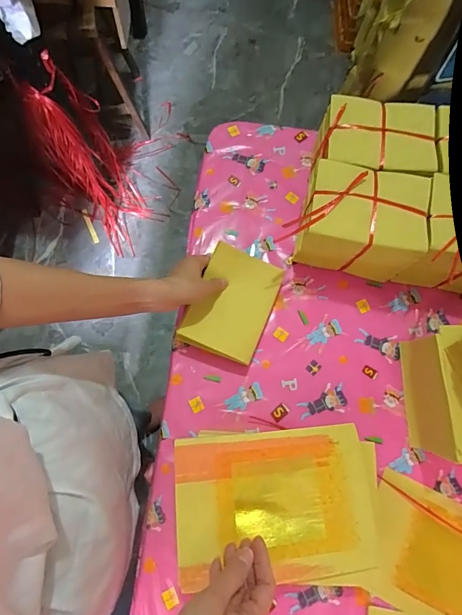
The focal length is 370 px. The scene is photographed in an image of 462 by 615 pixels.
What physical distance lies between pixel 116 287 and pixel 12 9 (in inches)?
27.19

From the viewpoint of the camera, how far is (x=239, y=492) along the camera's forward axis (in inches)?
17.21

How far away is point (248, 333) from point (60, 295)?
26.5 cm

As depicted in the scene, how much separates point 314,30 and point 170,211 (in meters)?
1.001

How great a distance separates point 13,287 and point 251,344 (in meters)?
0.313

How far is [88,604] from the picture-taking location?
0.362 meters

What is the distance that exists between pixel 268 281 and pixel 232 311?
75 mm

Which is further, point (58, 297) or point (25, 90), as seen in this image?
point (25, 90)

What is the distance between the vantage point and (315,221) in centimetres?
50.6

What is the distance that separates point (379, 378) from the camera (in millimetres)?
583

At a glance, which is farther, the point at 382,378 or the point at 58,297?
the point at 382,378

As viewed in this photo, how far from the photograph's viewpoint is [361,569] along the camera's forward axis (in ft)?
1.412

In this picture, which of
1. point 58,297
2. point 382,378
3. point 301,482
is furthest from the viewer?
point 382,378

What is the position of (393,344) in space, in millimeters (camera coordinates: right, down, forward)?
(262, 60, 599)

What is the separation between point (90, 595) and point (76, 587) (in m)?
0.024

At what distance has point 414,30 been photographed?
110.6 centimetres

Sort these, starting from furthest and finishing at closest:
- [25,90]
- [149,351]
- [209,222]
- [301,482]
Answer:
[149,351] → [25,90] → [209,222] → [301,482]

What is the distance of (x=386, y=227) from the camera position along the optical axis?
1.658 ft

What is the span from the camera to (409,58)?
1189 millimetres

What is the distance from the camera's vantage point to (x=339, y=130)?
0.559m

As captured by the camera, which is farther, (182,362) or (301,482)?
(182,362)

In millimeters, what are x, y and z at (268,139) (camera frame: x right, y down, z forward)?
(69, -309, 683)

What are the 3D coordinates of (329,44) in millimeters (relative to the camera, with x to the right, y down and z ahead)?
(419, -1122, 1584)
